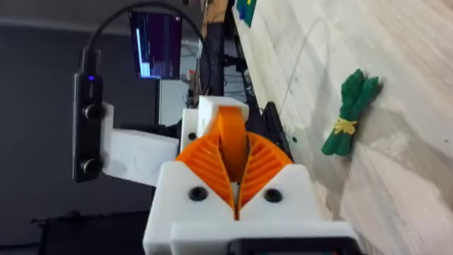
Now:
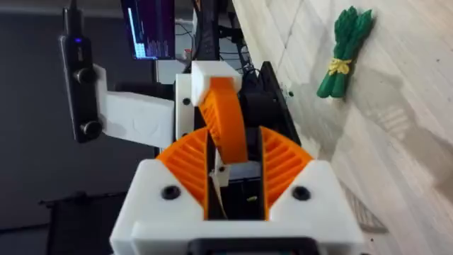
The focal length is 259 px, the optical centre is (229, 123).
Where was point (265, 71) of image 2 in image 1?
[269, 112]
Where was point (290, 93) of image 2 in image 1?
[294, 138]
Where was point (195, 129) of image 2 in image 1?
hidden
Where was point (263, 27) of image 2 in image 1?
[268, 68]
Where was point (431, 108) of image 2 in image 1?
[439, 187]
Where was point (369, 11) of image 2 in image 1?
[376, 78]
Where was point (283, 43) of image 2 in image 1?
[287, 85]
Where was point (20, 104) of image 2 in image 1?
[21, 117]
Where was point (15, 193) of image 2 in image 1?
[8, 208]
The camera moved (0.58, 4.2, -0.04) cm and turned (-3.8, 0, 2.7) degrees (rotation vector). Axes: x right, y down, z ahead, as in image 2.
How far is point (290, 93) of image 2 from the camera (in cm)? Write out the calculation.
In image 1: (294, 138)
Lens distortion: small
Corrected for the turn = (294, 138) rotated by (3.8, 0, -2.7) degrees = (294, 118)
Shift in y = 118 − 93 = 25 px
Pixels from centre = 118 − 123 = -5 px
Depth = (focal length × move down − pixels from centre × move ahead) / shift = (259 × 4.2 − (-5) × (-0.04)) / 25 = (1087.8 − 0.2) / 25 = 1087.6 / 25 = 43.5 cm
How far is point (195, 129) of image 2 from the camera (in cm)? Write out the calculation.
In image 1: hidden, so can't triangulate
Estimated depth ≈ 27.5 cm
